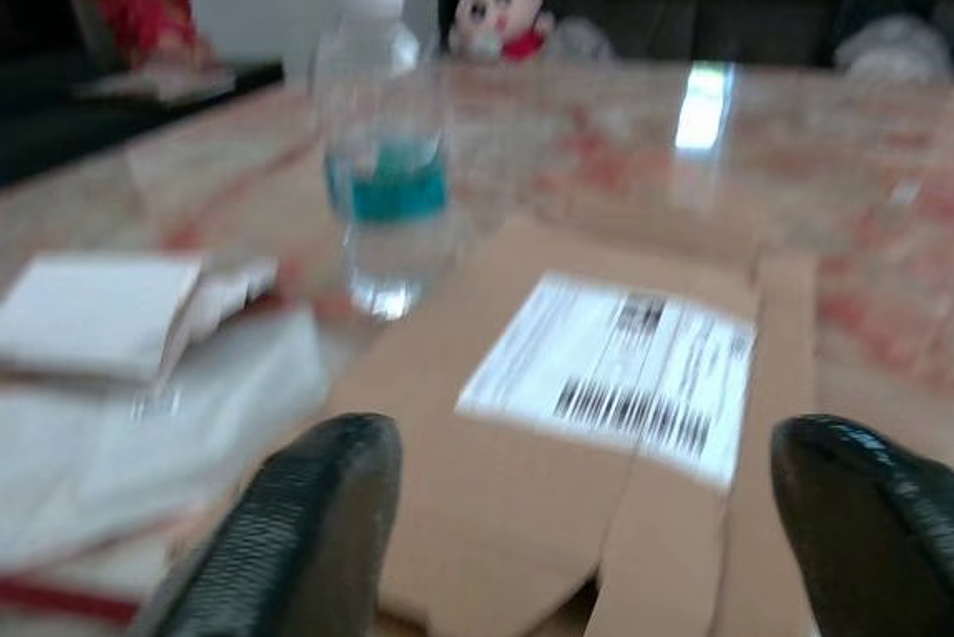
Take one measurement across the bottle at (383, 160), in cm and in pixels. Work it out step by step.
True size: about 5.0 cm
Endpoints: (324, 168), (444, 152)
Apparent size = sqrt((444 - 324)^2 + (168 - 152)^2) = 121 px
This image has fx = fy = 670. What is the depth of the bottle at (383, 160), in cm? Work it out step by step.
Depth = focal length * true size / apparent size = 670 * 5.0 / 121 = 27.7 cm
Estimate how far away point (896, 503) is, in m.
0.071
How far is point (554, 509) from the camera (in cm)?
20.0
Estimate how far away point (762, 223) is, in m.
0.461
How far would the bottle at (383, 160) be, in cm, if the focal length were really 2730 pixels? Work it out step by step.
Depth = focal length * true size / apparent size = 2730 * 5.0 / 121 = 112.8 cm
